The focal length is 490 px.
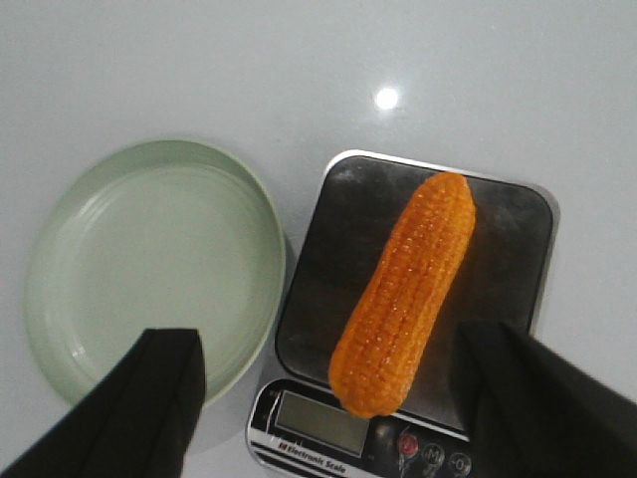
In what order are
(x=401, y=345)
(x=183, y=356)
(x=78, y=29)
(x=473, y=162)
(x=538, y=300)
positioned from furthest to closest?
(x=78, y=29), (x=473, y=162), (x=538, y=300), (x=401, y=345), (x=183, y=356)

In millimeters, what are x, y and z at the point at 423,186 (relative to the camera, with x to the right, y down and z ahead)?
(60, -22, 270)

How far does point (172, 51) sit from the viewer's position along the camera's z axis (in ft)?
1.362

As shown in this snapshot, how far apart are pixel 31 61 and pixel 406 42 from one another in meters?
0.337

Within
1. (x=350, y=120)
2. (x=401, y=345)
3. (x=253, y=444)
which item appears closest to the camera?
(x=401, y=345)

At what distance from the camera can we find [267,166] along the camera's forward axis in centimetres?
36.5

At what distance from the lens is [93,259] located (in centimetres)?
36.9

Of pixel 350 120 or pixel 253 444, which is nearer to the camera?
pixel 253 444

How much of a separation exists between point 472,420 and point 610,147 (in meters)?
0.282

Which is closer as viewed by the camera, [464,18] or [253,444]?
[253,444]

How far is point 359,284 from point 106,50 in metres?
0.315

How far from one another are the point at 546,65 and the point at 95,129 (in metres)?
0.351

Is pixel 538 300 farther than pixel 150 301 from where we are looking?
No

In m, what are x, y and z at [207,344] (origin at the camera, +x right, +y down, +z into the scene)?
(-0.074, 0.079, 0.335)

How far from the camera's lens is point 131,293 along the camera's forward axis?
0.355 m

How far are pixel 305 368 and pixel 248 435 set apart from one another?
0.184 ft

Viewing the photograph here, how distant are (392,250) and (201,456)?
7.57 inches

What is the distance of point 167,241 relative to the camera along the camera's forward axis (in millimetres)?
360

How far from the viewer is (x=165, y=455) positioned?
0.081m

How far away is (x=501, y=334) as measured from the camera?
105mm

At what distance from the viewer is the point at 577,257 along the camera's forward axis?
0.304 metres

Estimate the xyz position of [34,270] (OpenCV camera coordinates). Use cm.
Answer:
(-20.4, 3.1, 35.8)

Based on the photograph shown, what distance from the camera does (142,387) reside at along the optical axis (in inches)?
3.50
